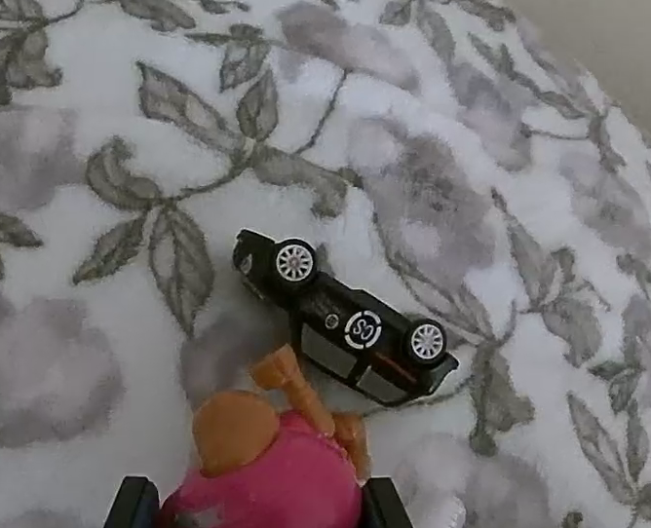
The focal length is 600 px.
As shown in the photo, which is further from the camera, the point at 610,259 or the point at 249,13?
the point at 610,259

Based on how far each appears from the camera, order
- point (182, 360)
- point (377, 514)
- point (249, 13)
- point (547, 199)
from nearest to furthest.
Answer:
point (377, 514), point (182, 360), point (249, 13), point (547, 199)

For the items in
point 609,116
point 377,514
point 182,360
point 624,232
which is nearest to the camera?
point 377,514

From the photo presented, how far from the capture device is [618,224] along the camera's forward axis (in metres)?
0.293

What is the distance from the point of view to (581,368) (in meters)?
0.236

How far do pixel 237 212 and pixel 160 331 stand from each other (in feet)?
0.159

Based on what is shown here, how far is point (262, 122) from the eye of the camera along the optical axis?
21.5 cm

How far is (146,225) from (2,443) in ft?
0.259

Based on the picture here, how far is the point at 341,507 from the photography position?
0.102m

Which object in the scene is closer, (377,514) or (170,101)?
(377,514)

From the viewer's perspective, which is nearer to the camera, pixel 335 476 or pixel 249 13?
pixel 335 476

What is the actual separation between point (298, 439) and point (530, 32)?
31.9 cm

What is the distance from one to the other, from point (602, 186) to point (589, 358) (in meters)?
0.108

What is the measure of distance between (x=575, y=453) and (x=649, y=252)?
14.0cm

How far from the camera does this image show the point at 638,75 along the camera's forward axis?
1.203 feet

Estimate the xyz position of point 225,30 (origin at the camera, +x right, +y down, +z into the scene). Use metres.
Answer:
(-0.038, -0.096, 0.229)

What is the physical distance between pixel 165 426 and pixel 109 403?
0.017 metres

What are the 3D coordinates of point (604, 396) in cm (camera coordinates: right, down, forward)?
(12.3, 5.3, 23.7)

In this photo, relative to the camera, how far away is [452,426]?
0.197 m

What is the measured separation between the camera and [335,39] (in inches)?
10.00

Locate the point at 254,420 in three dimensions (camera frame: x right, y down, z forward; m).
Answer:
(-0.013, 0.028, 0.105)

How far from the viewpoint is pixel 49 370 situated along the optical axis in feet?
0.492

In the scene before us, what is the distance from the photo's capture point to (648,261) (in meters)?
0.294
